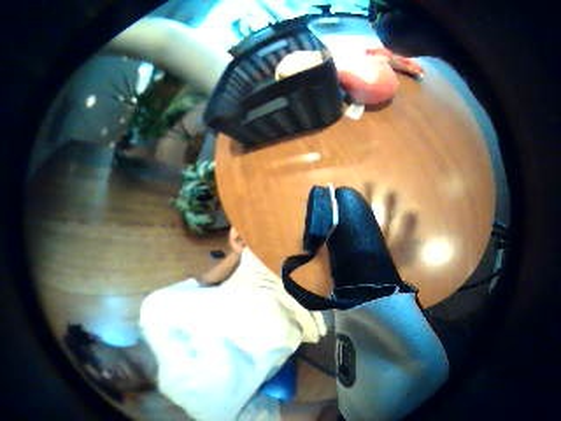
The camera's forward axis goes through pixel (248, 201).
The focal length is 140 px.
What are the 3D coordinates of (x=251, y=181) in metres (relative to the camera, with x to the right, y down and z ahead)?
(0.006, -0.043, 0.294)

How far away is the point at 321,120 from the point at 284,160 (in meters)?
0.107

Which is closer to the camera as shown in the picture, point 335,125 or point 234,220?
point 335,125

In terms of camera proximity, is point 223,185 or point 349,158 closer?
point 349,158

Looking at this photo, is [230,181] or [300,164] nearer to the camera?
[300,164]

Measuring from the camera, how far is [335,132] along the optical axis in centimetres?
20.5

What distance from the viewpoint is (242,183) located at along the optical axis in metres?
0.308

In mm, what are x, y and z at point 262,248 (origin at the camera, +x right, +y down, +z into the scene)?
(24, 87, 244)

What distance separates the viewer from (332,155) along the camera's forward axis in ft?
0.670

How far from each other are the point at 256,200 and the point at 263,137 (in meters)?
0.139

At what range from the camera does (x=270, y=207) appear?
25.4 centimetres

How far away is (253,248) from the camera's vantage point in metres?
0.255

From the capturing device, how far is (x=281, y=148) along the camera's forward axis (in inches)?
10.56

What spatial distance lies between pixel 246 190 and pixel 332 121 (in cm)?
22.6

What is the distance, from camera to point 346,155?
190 millimetres

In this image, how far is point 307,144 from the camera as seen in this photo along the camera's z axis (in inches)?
9.25

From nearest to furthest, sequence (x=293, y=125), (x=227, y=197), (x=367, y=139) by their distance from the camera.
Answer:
(x=367, y=139) < (x=293, y=125) < (x=227, y=197)

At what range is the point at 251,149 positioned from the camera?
0.315 metres

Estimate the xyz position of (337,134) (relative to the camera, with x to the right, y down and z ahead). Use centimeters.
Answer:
(16.0, -12.2, 20.3)

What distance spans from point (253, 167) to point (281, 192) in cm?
9.3

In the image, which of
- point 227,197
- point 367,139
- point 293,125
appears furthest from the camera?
point 227,197

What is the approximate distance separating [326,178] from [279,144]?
0.409 feet

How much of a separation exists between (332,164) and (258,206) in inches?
6.15
